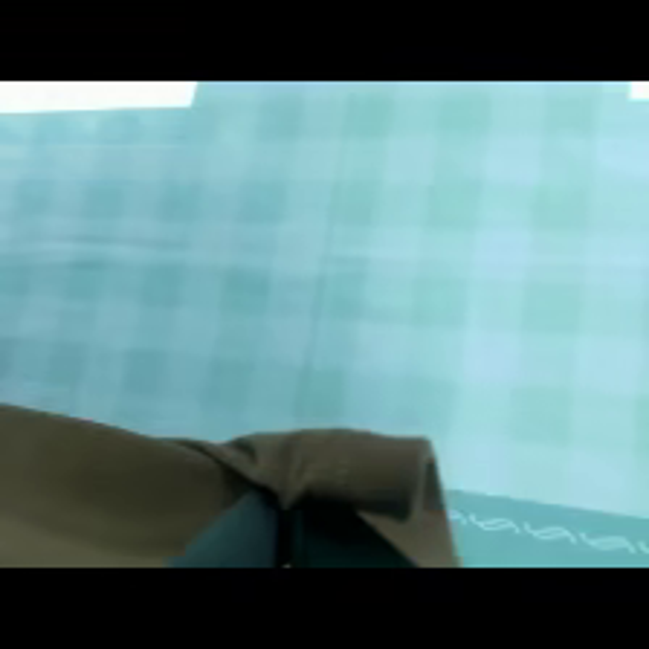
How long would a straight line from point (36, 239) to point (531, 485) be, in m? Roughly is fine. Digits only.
0.49
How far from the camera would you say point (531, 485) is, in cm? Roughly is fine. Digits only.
47
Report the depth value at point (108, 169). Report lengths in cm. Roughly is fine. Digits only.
63
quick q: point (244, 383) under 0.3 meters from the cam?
No
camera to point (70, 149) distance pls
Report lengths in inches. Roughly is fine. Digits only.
25
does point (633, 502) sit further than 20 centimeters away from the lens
Yes
